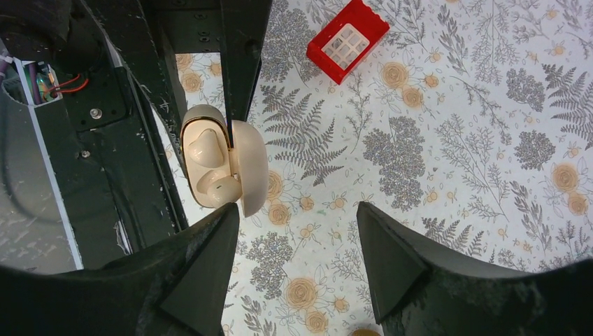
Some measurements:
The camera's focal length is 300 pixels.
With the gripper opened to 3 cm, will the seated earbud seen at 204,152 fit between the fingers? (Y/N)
Y
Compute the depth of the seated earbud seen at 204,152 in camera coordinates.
Its depth is about 0.140 m.
